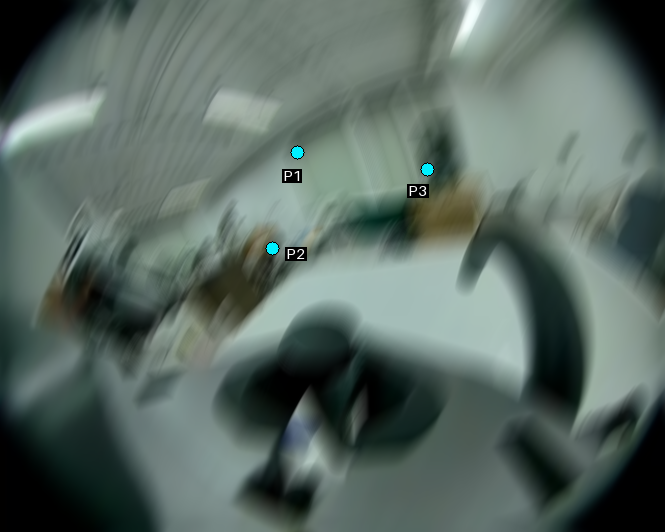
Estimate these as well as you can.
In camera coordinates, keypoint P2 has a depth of 8.7 ft.
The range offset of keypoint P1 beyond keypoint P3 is 2.1 ft.
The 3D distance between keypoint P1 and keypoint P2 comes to 8.2 ft.
